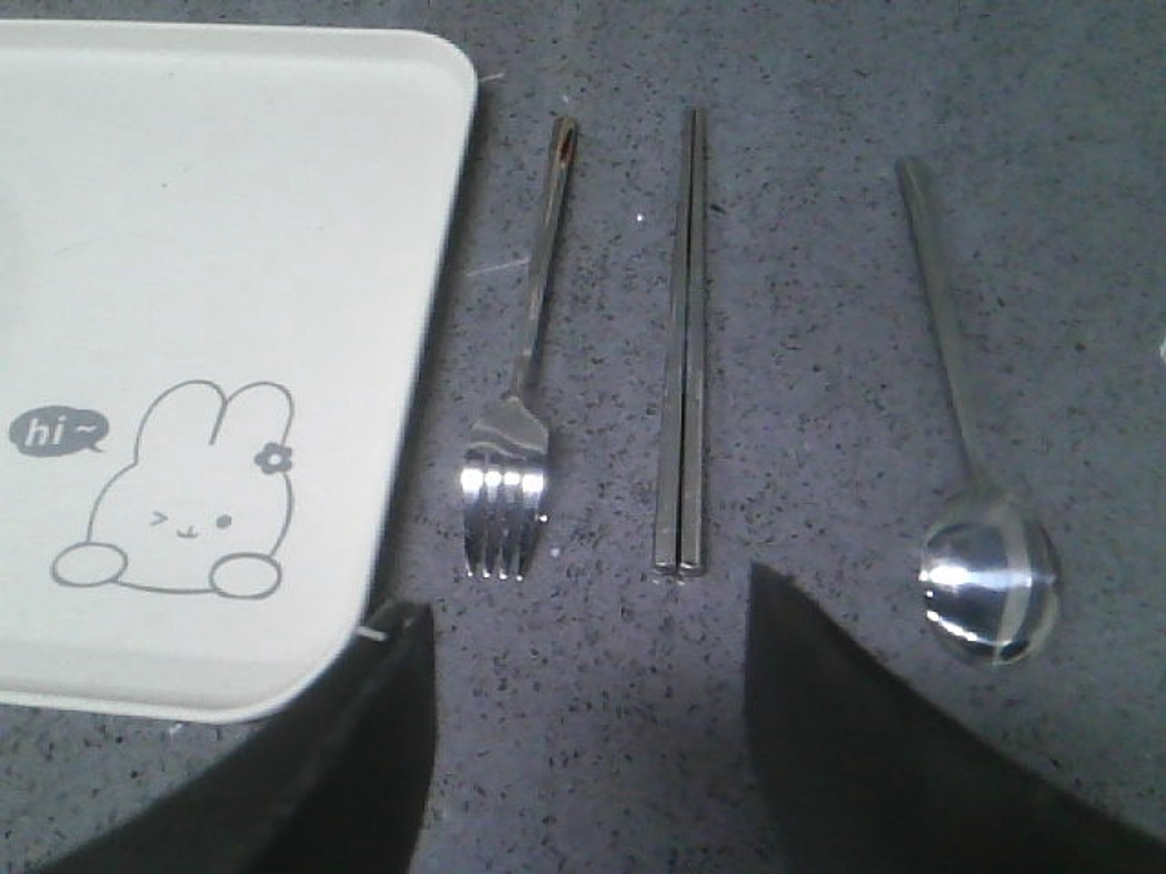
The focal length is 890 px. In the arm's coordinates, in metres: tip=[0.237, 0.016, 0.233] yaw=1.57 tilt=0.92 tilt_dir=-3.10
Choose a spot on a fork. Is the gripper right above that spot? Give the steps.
Fork: at (503, 472)
Spot straight below the gripper: (635, 812)
Offset right in the image ≈ -0.035 m
Offset up in the image ≈ 0.094 m
Image right, in the arm's axes = (cos(yaw), sin(yaw)) = (cos(1.57), sin(1.57)) = (0.001, 1.000)
Image up, in the arm's axes = (-sin(yaw), cos(yaw)) = (-1.000, 0.001)
Move = offset right × image right + offset up × image up = -0.035 × (0.001, 1.000) + 0.094 × (-1.000, 0.001) = (-0.094, -0.035) m
New position = tip + move = (0.237, 0.016) + (-0.094, -0.035) = (0.143, -0.019) m
Distance to move = √((-0.094)² + (-0.035)²) = 0.100 m
Lined up (within 0.02 m)? 0.100 ≥ 0.02, so no
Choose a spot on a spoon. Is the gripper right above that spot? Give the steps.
Spoon: at (990, 587)
Spot straight below the gripper: (635, 812)
Offset right in the image ≈ 0.099 m
Offset up in the image ≈ 0.054 m
Image right, in the arm's axes = (cos(yaw), sin(yaw)) = (cos(1.57), sin(1.57)) = (0.001, 1.000)
Image up, in the arm's axes = (-sin(yaw), cos(yaw)) = (-1.000, 0.001)
Move = offset right × image right + offset up × image up = 0.099 × (0.001, 1.000) + 0.054 × (-1.000, 0.001) = (-0.054, 0.099) m
New position = tip + move = (0.237, 0.016) + (-0.054, 0.099) = (0.183, 0.115) m
Distance to move = √((-0.054)² + 0.099²) = 0.113 m
Lined up (within 0.02 m)? 0.113 ≥ 0.02, so no
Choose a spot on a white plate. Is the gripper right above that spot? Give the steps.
White plate: at (228, 195)
Spot straight below the gripper: (635, 812)
Offset right in the image ≈ -0.138 m
Offset up in the image ≈ 0.210 m
Image right, in the arm's axes = (cos(yaw), sin(yaw)) = (cos(1.57), sin(1.57)) = (0.001, 1.000)
Image up, in the arm's axes = (-sin(yaw), cos(yaw)) = (-1.000, 0.001)
Move = offset right × image right + offset up × image up = -0.138 × (0.001, 1.000) + 0.210 × (-1.000, 0.001) = (-0.210, -0.138) m
New position = tip + move = (0.237, 0.016) + (-0.210, -0.138) = (0.027, -0.122) m
Distance to move = √((-0.210)² + (-0.138)²) = 0.251 m
Lined up (within 0.02 m)? 0.251 ≥ 0.02, so no
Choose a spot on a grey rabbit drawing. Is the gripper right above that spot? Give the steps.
Grey rabbit drawing: at (192, 518)
Spot straight below the gripper: (635, 812)
Offset right in the image ≈ -0.126 m
Offset up in the image ≈ 0.082 m
Image right, in the arm's axes = (cos(yaw), sin(yaw)) = (cos(1.57), sin(1.57)) = (0.001, 1.000)
Image up, in the arm's axes = (-sin(yaw), cos(yaw)) = (-1.000, 0.001)
Move = offset right × image right + offset up × image up = -0.126 × (0.001, 1.000) + 0.082 × (-1.000, 0.001) = (-0.082, -0.126) m
New position = tip + move = (0.237, 0.016) + (-0.082, -0.126) = (0.155, -0.110) m
Distance to move = √((-0.082)² + (-0.126)²) = 0.150 m
Lined up (within 0.02 m)? 0.150 ≥ 0.02, so no
